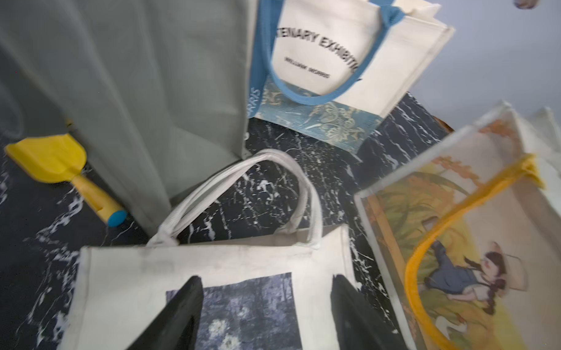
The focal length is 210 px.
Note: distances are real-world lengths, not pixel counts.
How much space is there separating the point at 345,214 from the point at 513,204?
0.210 metres

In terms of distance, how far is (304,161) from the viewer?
43.1cm

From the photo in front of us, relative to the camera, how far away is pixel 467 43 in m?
0.580

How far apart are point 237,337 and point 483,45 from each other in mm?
819

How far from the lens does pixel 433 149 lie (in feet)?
0.990

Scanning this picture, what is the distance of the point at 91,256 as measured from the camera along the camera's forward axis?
23.5cm

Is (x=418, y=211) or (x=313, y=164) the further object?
(x=313, y=164)

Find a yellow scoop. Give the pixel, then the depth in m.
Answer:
[53,160], 0.284 m

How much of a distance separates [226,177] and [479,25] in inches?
28.89

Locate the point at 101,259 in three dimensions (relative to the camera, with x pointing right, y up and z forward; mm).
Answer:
(-215, -95, 237)

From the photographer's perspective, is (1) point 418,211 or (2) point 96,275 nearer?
(2) point 96,275

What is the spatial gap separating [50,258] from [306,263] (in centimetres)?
33.8

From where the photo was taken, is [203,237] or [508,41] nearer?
[203,237]

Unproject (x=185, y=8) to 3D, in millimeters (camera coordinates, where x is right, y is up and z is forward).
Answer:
(-66, 110, 138)

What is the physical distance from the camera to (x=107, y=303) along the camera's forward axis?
0.753ft

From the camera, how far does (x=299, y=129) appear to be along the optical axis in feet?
1.447

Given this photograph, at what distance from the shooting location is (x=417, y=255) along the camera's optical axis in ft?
0.944

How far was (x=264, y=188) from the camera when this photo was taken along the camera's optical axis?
0.375 m
